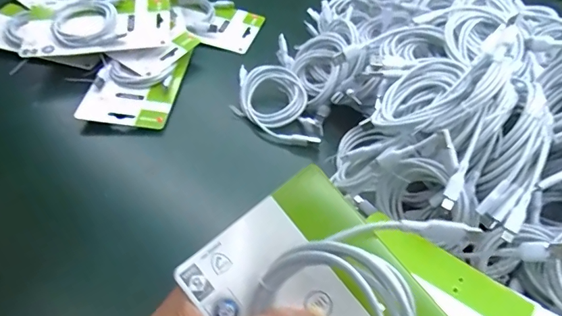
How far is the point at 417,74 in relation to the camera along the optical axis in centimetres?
43.1

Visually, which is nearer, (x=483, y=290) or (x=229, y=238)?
(x=229, y=238)

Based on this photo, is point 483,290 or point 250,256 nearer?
point 250,256

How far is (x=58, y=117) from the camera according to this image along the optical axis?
54.6 cm

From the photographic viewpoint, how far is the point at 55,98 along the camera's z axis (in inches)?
21.85

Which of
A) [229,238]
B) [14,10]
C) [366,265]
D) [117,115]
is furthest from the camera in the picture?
[14,10]

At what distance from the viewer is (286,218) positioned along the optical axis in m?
0.25

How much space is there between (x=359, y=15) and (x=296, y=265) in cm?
46.0

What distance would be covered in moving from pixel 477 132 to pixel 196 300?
25.2cm

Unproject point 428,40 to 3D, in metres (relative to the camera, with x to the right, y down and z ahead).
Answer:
(0.163, -0.130, 0.502)

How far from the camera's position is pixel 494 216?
346mm

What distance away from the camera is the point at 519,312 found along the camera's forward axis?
32.5 cm

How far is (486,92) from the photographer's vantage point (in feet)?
1.17

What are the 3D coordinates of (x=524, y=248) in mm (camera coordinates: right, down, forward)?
(185, 69, 344)

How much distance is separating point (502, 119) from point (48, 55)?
1.677ft

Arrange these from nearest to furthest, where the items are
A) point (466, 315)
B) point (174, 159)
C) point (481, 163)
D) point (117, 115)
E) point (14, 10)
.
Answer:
1. point (466, 315)
2. point (481, 163)
3. point (117, 115)
4. point (174, 159)
5. point (14, 10)

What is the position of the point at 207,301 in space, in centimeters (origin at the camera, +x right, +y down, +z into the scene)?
(-3.7, 7.3, 23.1)

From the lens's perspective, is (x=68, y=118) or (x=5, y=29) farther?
(x=5, y=29)

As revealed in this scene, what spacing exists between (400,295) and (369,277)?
1.6 cm

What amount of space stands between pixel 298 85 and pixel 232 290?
348mm

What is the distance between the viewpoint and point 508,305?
329mm

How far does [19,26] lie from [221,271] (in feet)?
1.81

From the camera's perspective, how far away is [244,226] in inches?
9.74
